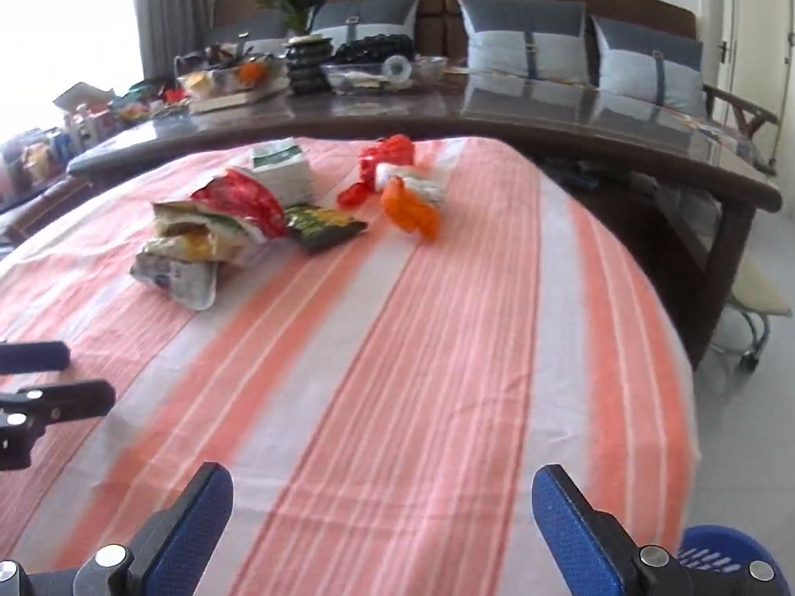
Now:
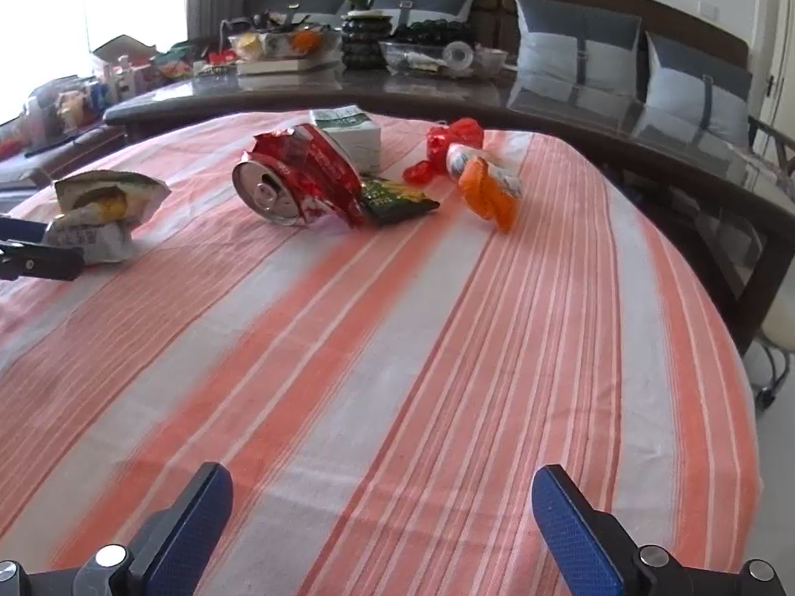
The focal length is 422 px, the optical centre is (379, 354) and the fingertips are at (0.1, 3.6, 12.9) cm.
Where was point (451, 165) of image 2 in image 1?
[377, 185]
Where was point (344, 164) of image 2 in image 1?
[272, 201]
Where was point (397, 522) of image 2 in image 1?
[316, 514]
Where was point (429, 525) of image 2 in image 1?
[344, 516]
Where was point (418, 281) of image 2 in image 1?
[343, 301]
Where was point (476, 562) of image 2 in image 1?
[385, 545]
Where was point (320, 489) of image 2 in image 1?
[252, 493]
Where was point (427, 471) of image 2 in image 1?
[344, 470]
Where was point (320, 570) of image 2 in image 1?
[254, 559]
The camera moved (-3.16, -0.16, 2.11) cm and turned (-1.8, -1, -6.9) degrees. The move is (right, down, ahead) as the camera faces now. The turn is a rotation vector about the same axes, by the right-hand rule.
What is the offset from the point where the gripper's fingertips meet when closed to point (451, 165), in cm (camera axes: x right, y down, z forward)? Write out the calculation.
In image 1: (377, 185)
Lens distortion: too large to triangulate
Estimated depth ≈ 28.5 cm
Right of the camera ≈ 5.3 cm
Down from the camera ≈ -13.9 cm
From the fingertips = (right, down, depth) − fingertips = (5.3, -13.9, 28.5) − (0.1, 3.6, 12.9) = (5.2, -17.5, 15.6) cm
Would closing now pinch that exact spot? no
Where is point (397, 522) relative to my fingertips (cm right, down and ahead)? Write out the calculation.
In image 1: (316, 514)
Lens distortion: small
Corrected for the turn = (316, 514) rotated by (1.8, 1, 6.9) degrees = (306, 490)
Shift in x = 306 − 397 = -91 px
Pixels from centre = 306 − 379 = -73 px
Depth = (focal length × move right − pixels from centre × move ahead) / shift = (422 × (-3.16) − (-73) × 2.11) / (-91) = (-1333.52 − (-154.03)) / (-91) = -1179.49 / (-91) = 13.0 cm
Right of the camera ≈ 0.6 cm
Down from the camera ≈ 5.5 cm
From the fingertips = (right, down, depth) − fingertips = (0.6, 5.5, 13.0) − (0.1, 3.6, 12.9) = (0.5, 1.9, 0.1) cm
Would closing now pinch that exact spot? maybe
